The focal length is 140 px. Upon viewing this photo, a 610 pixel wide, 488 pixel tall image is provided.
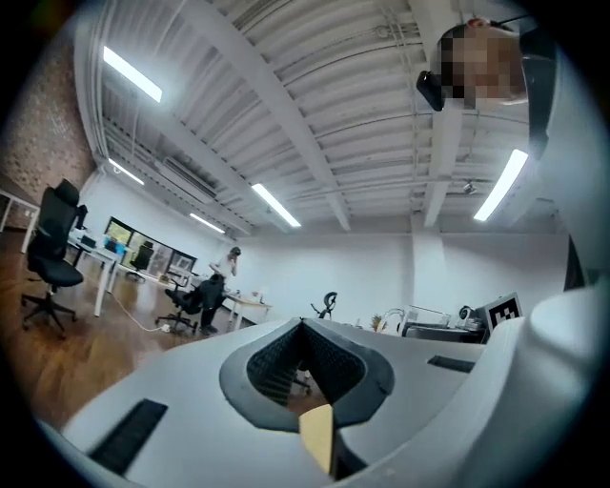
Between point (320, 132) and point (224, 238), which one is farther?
point (224, 238)

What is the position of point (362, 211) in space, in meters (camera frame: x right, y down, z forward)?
(1.187, -0.675, 2.877)

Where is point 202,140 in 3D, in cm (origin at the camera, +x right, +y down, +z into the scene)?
(-175.7, -174.5, 182.7)

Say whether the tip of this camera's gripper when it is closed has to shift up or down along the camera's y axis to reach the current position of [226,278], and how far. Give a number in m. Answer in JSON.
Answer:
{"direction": "down", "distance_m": 0.563}

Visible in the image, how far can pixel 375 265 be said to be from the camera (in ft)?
8.617

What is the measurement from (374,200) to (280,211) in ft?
5.657

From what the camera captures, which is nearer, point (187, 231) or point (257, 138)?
point (257, 138)

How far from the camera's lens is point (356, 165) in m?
1.929

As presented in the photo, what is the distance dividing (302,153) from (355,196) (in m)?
1.348

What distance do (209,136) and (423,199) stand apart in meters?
3.756

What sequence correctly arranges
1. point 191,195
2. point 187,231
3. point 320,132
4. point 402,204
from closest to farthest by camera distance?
point 320,132
point 402,204
point 191,195
point 187,231

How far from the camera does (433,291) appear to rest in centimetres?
181.5

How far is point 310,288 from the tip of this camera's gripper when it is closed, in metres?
3.143

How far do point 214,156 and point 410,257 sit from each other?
4.009m

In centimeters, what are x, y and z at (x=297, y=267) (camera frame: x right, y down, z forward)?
(-20.2, 59.3, 347.6)

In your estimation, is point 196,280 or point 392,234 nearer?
point 392,234

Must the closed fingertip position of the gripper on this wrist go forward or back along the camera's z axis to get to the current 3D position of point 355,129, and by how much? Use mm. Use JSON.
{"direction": "forward", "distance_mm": 1305}

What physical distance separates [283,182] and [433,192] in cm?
246.5

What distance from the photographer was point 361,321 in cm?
234.2

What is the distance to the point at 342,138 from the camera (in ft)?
5.192

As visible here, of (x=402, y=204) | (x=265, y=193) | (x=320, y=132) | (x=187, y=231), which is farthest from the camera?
(x=187, y=231)

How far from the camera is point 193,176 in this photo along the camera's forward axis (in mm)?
2472

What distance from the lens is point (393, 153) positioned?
5.131ft

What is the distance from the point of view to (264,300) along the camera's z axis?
353.9cm

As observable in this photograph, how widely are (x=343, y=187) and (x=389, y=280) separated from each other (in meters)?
1.889

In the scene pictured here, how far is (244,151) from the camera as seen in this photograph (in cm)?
200.8

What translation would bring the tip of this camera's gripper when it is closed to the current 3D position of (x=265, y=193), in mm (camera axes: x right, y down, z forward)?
(-609, -781, 1914)
